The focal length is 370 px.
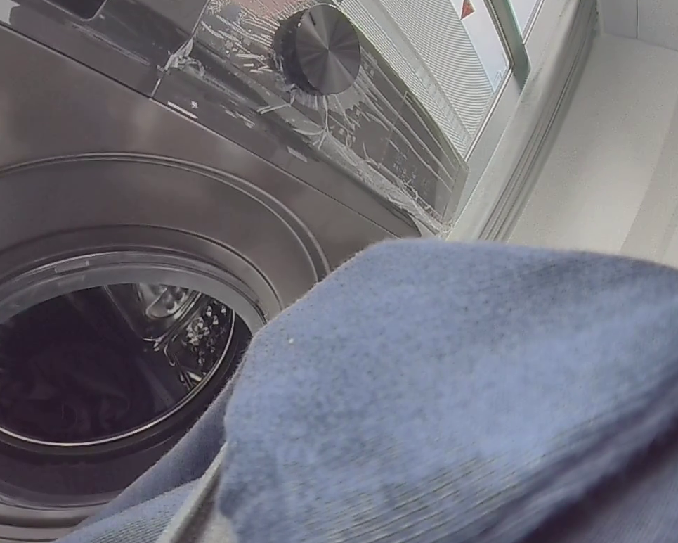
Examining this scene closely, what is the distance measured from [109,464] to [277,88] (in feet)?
1.462

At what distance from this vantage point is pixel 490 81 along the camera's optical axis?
6.165 ft

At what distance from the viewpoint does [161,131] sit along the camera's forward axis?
0.579ft

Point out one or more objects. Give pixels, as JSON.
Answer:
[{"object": "blue garment", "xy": [473, 426]}]

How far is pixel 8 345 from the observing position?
38.8 centimetres

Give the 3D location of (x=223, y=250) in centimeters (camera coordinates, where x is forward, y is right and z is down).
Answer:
(26.2, -8.5, -1.5)

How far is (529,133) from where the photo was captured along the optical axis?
1.863 m

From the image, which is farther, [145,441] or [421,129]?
[145,441]

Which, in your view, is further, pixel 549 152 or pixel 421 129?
pixel 549 152

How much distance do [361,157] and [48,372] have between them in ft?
1.550

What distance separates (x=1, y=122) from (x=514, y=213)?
2.458m

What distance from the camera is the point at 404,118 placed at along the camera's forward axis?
0.305m

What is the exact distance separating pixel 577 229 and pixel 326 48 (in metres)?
2.453

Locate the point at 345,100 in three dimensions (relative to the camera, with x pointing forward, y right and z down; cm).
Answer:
(24.5, 0.7, -12.1)

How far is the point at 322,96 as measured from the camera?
0.227 meters

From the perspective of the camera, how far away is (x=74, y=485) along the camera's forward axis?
0.304 meters

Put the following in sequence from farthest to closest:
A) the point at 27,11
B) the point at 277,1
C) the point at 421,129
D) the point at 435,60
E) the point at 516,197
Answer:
the point at 516,197 > the point at 435,60 > the point at 421,129 > the point at 277,1 > the point at 27,11

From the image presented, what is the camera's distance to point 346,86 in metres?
0.223
